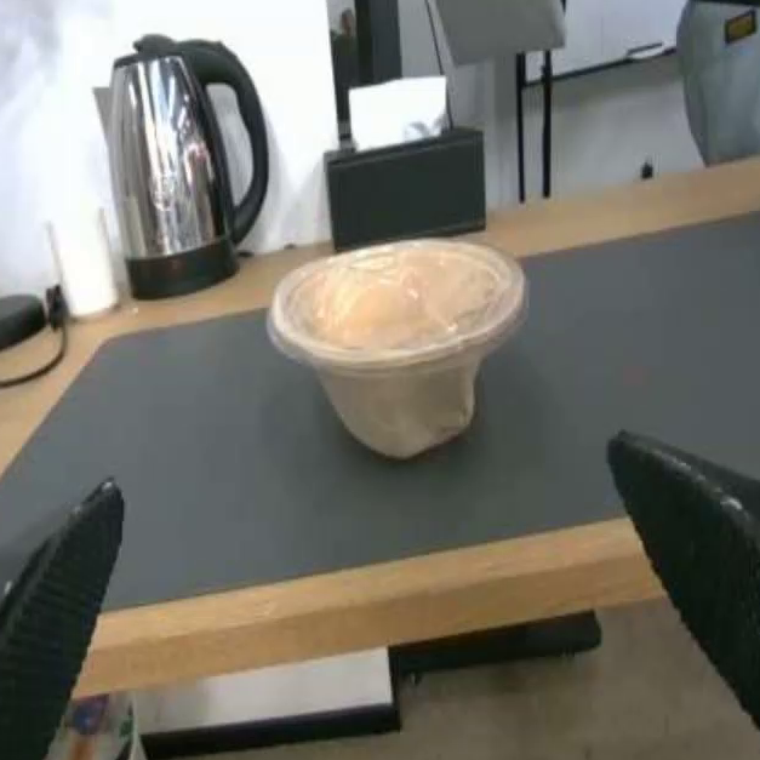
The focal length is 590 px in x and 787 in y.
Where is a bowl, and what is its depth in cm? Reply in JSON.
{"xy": [331, 315], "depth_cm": 41.2}
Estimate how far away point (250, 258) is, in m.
0.865
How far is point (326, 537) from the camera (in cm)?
29.4
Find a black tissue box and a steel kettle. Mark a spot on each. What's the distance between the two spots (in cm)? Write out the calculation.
Black tissue box: at (416, 188), depth ≈ 73.5 cm
Steel kettle: at (181, 222), depth ≈ 72.2 cm
Gap across the image ≈ 29.2 cm
Depth gap = 73.5 - 72.2 = 1.3 cm
Distance = sqrt(gap across the image^2 + depth gap^2) = sqrt(29.2^2 + 1.3^2) = 29.2 cm
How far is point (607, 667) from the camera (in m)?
1.314
